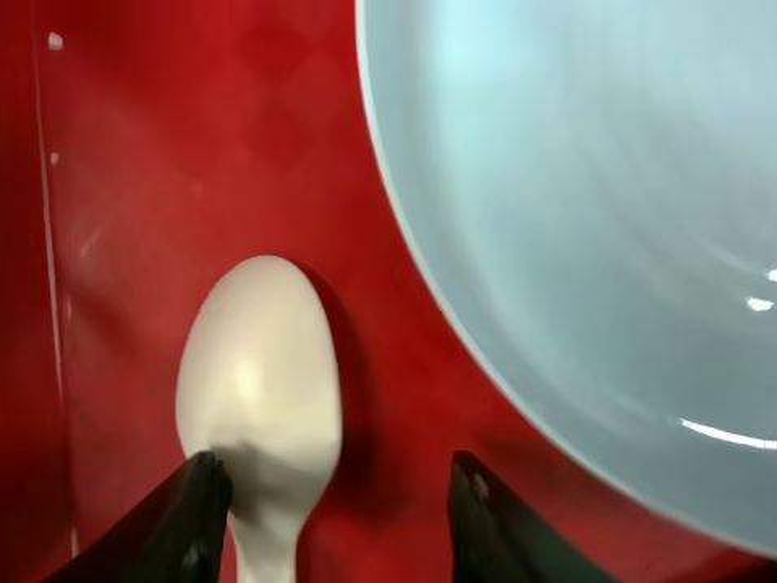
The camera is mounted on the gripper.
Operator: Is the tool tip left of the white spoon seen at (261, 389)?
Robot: Nope
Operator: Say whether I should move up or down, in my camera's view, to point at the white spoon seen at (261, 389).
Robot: Go up.
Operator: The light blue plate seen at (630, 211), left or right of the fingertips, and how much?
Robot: Estimate: 2.3 inches to the right.
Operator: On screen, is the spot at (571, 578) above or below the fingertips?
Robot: In the photo, the spot at (571, 578) is below the fingertips.
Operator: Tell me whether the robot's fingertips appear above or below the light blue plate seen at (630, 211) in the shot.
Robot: In the shot, the robot's fingertips are below the light blue plate seen at (630, 211).
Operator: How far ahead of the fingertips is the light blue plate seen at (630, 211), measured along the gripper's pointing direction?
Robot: Roughly 1.2 inches.
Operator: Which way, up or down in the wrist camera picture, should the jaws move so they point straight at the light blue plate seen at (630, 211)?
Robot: The answer is up.
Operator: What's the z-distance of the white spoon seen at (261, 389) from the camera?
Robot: The depth is 3.6 inches.
